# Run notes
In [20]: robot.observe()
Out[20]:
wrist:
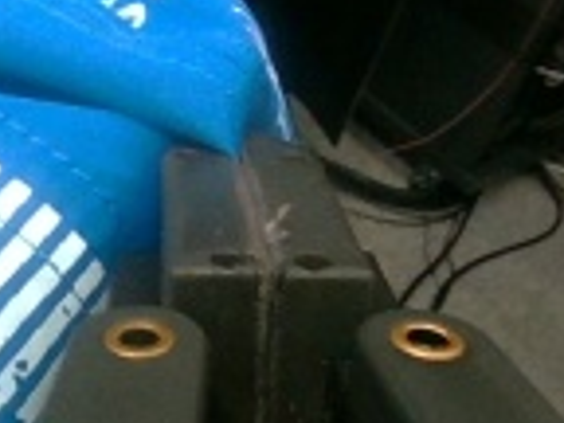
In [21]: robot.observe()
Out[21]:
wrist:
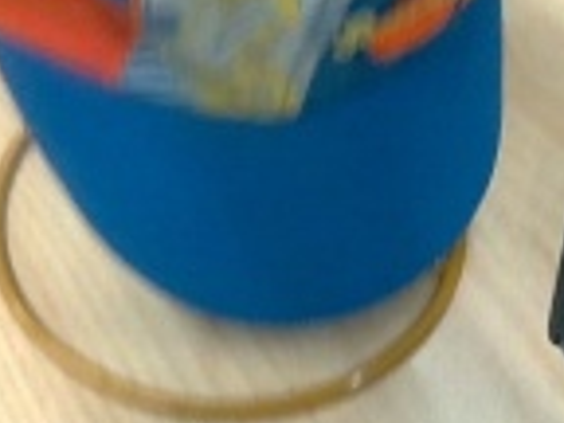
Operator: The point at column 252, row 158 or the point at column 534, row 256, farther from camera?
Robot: the point at column 534, row 256
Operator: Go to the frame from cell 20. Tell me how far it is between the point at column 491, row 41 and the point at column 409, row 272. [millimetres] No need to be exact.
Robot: 445 mm
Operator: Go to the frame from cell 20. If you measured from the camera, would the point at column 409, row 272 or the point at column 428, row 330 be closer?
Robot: the point at column 428, row 330
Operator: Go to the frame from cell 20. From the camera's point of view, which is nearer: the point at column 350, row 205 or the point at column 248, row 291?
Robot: the point at column 248, row 291
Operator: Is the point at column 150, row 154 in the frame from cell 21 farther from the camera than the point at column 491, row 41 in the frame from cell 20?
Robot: no
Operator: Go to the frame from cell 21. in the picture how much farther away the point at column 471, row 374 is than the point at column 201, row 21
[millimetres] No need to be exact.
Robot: 109 mm
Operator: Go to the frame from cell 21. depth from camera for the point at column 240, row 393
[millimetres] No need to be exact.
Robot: 249 mm
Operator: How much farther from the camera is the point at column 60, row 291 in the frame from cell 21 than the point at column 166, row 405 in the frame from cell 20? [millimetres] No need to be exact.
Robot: 200 mm
